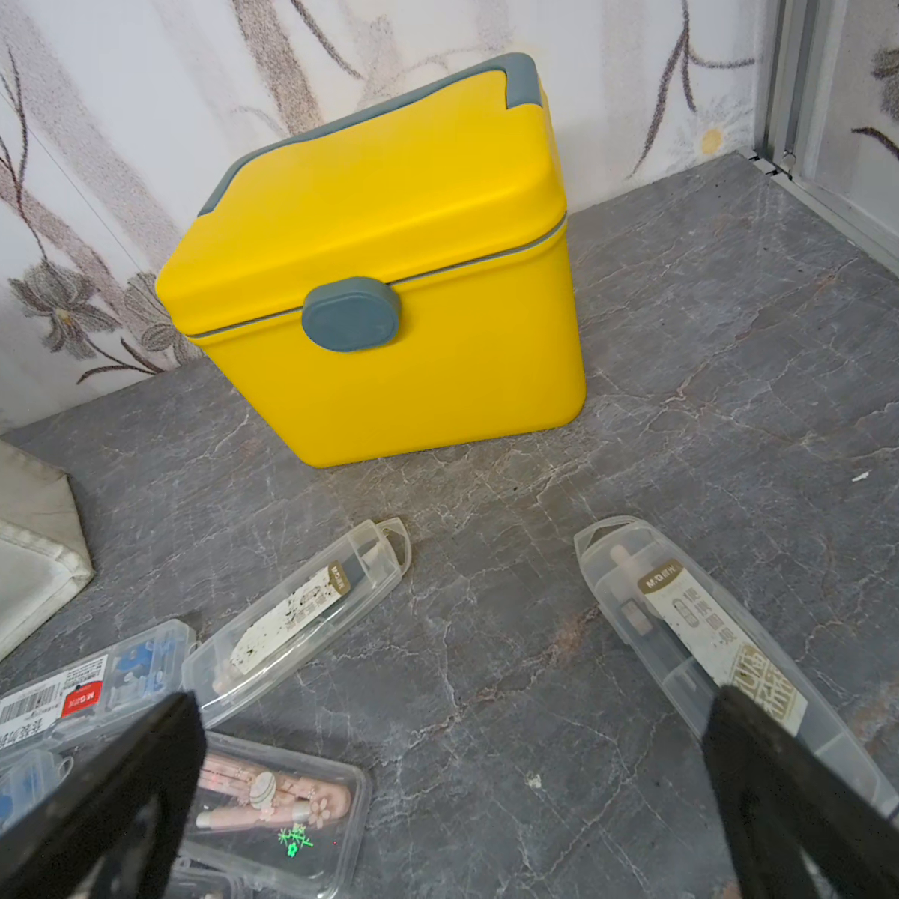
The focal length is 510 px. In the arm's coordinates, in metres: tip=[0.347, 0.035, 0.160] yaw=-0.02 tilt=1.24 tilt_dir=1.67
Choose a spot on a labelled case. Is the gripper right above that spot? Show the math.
Labelled case: pixel (670, 610)
Spot straight below the gripper: (572, 843)
Offset right in the image ≈ 0.057 m
Offset up in the image ≈ 0.072 m
Image right, in the arm's axes = (cos(yaw), sin(yaw)) = (cos(-0.02), sin(-0.02)) = (1.000, -0.020)
Image up, in the arm's axes = (-sin(yaw), cos(yaw)) = (0.020, 1.000)
Move = offset right * image right + offset up * image up = 0.057 * (1.000, -0.020) + 0.072 * (0.020, 1.000) = (0.058, 0.071) m
New position = tip + move = (0.347, 0.035) + (0.058, 0.071) = (0.405, 0.106) m
Distance to move = sqrt(0.058^2 + 0.071^2) = 0.092 m
Lined up (within 0.02 m)? 0.092 >= 0.02, so no
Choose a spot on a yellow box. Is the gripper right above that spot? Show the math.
Yellow box: pixel (366, 279)
Spot straight below the gripper: (572, 843)
Offset right in the image ≈ -0.041 m
Offset up in the image ≈ 0.179 m
Image right, in the arm's axes = (cos(yaw), sin(yaw)) = (cos(-0.02), sin(-0.02)) = (1.000, -0.020)
Image up, in the arm's axes = (-sin(yaw), cos(yaw)) = (0.020, 1.000)
Move = offset right * image right + offset up * image up = -0.041 * (1.000, -0.020) + 0.179 * (0.020, 1.000) = (-0.037, 0.180) m
New position = tip + move = (0.347, 0.035) + (-0.037, 0.180) = (0.310, 0.215) m
Distance to move = sqrt((-0.037)^2 + 0.180^2) = 0.184 m
Lined up (within 0.02 m)? 0.184 >= 0.02, so no
